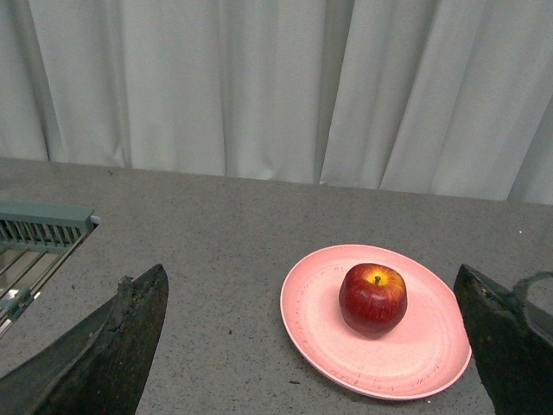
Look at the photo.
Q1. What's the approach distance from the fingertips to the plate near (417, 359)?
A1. 0.173 m along the approach axis.

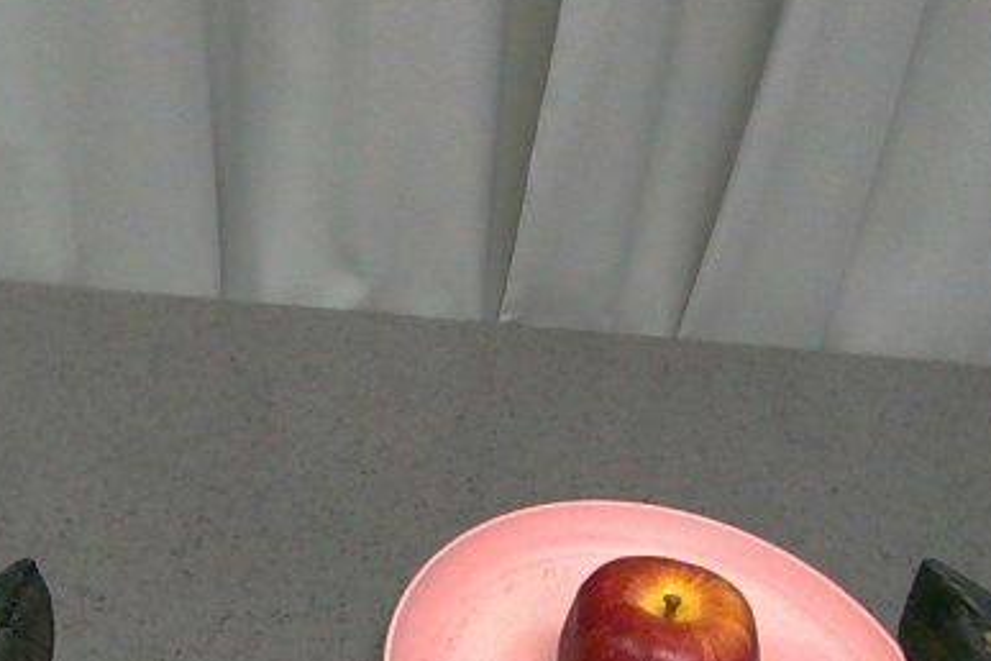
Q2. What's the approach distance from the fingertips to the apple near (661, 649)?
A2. 0.198 m along the approach axis.

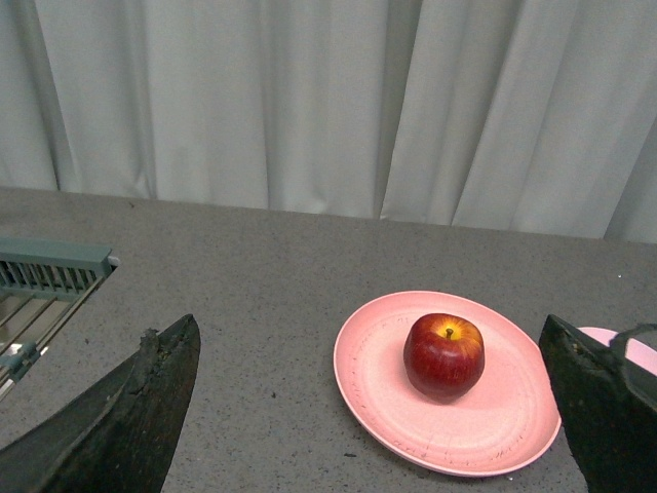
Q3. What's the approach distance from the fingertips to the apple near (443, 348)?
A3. 0.199 m along the approach axis.

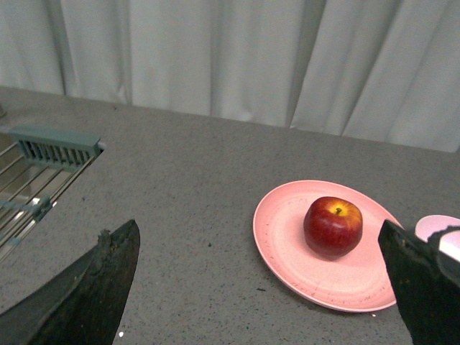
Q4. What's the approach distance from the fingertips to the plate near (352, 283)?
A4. 0.176 m along the approach axis.

